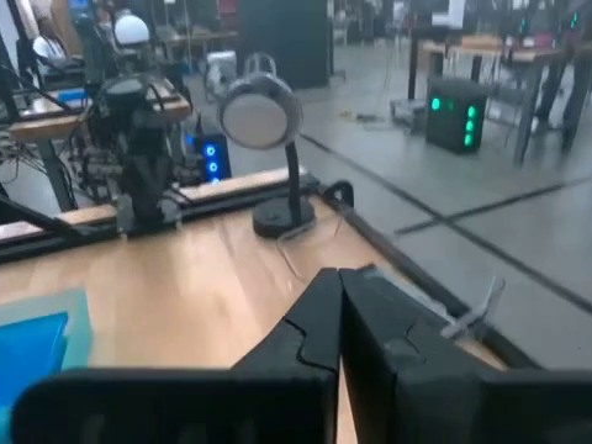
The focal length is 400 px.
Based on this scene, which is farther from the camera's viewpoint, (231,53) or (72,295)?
(231,53)

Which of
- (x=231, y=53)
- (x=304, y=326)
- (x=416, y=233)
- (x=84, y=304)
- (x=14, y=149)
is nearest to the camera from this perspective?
(x=304, y=326)

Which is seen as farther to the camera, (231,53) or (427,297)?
(231,53)

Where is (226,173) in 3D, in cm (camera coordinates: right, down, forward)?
(-45.6, -32.0, 262.7)

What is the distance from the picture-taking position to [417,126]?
12.868ft

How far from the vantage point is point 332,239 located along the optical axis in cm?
72.7

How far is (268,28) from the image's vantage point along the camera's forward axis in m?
4.633

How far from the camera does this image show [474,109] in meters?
3.086

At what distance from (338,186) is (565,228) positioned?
1975mm

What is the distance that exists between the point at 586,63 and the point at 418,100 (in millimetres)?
1447

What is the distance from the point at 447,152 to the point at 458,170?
40.2cm

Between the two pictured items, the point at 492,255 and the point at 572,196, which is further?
the point at 572,196

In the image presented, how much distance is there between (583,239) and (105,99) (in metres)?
2.384

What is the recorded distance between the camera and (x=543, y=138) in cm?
347.0

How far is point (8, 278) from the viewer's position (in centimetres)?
68.5

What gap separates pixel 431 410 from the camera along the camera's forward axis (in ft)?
0.156

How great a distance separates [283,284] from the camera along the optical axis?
62.3 centimetres

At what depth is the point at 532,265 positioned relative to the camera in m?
1.945

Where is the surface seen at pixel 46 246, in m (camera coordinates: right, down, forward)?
(-0.464, 0.045, 0.745)

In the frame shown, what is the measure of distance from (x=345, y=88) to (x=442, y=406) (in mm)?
5428

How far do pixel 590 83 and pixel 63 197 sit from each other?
3.818m

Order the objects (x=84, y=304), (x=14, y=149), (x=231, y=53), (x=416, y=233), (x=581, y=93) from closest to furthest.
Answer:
(x=84, y=304), (x=14, y=149), (x=416, y=233), (x=581, y=93), (x=231, y=53)

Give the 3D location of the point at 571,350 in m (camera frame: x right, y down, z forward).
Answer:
(1.044, 0.488, 1.482)
